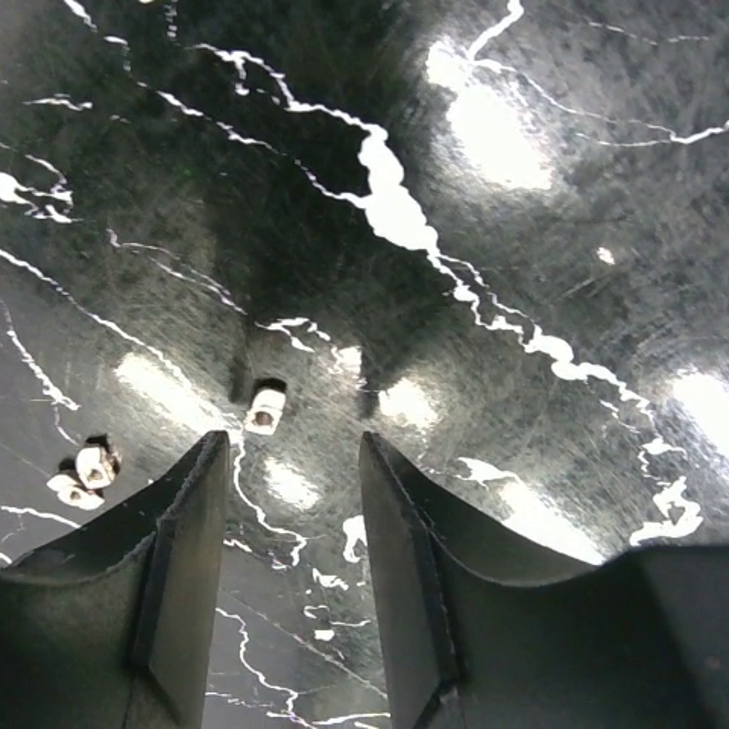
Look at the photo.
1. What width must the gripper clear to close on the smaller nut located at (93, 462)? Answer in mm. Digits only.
10
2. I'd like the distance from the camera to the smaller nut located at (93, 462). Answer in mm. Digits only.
165
